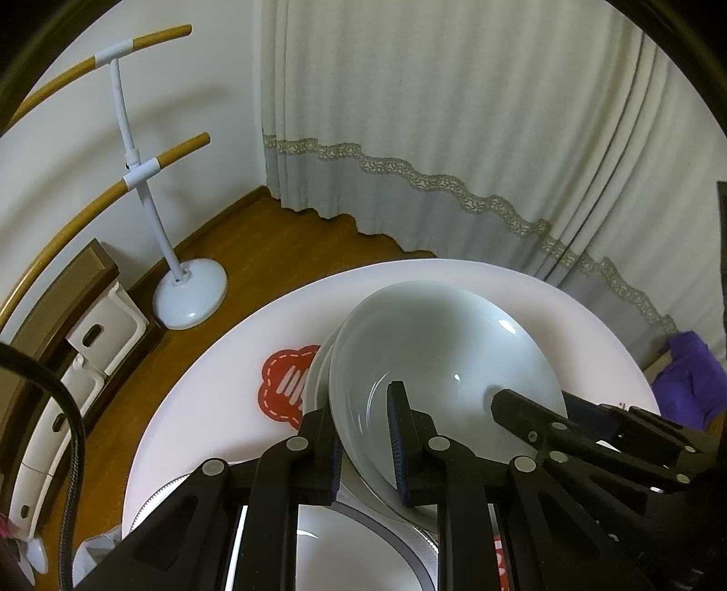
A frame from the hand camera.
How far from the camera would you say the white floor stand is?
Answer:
Roughly 107.2 centimeters.
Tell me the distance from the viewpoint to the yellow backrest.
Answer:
I don't see a yellow backrest.
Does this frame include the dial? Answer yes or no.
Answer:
No.
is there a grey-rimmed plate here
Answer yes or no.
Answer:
Yes.
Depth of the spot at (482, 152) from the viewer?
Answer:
Roughly 81.7 centimeters.
